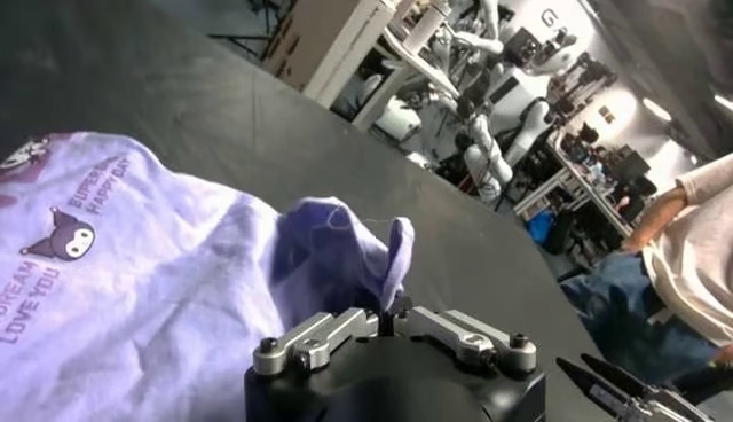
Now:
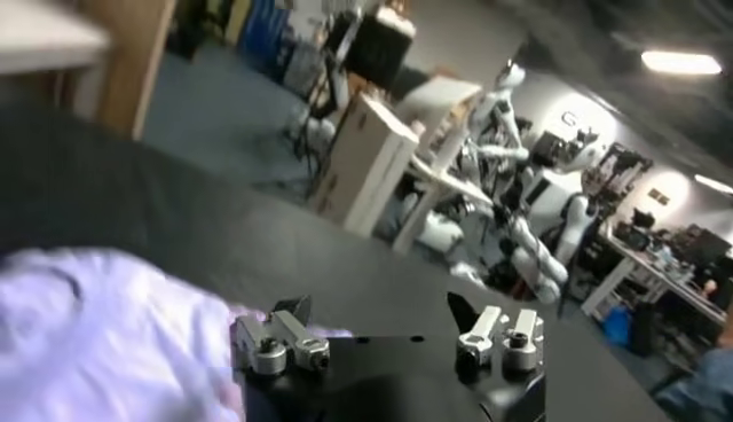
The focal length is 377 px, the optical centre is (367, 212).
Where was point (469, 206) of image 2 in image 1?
[432, 95]
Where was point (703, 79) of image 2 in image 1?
out of view
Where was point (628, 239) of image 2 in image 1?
[570, 150]
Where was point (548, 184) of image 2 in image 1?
[516, 83]
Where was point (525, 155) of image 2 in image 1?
[498, 49]
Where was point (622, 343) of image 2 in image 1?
[540, 242]
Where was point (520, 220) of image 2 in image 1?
[481, 117]
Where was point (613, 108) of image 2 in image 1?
[594, 13]
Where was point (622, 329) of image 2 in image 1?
[543, 230]
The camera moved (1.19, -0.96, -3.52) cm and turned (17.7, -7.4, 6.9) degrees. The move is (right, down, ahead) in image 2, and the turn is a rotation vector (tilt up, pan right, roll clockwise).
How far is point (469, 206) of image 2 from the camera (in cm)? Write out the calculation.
In image 1: (432, 95)
Lens distortion: small
With the camera's turn undone = (432, 95) rotated by (-17.7, 7.4, -6.9) degrees = (472, 204)
Disparity in x = 472 - 469 = 3 px, too small to triangulate
Estimated depth: about 226.9 cm
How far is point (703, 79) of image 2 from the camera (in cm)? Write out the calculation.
In image 1: out of view, so can't triangulate
Estimated depth: about 515.4 cm
